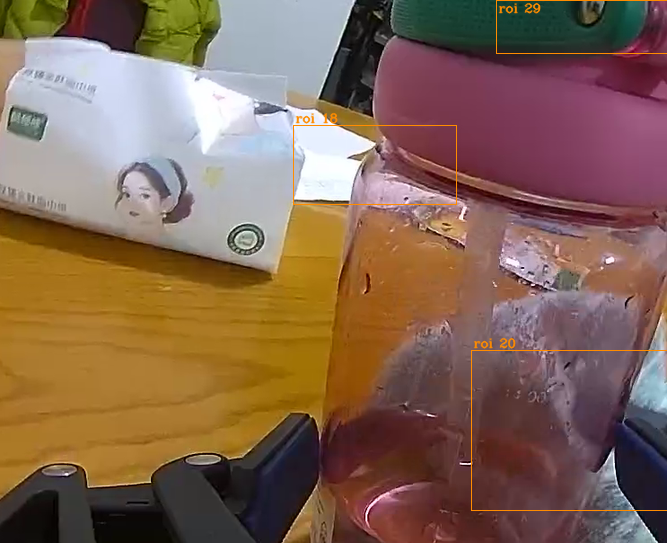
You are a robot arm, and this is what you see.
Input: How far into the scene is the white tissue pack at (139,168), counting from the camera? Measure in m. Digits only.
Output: 0.301
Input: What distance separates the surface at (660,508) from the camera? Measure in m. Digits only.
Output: 0.100
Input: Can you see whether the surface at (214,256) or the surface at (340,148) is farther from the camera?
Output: surface at (340,148)
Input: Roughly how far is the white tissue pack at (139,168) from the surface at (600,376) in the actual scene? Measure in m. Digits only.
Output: 0.246
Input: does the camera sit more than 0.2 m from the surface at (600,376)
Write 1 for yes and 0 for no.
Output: 0
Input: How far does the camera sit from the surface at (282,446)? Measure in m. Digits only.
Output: 0.124
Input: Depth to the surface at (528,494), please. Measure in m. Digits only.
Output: 0.117
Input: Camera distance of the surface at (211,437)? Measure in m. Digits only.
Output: 0.224
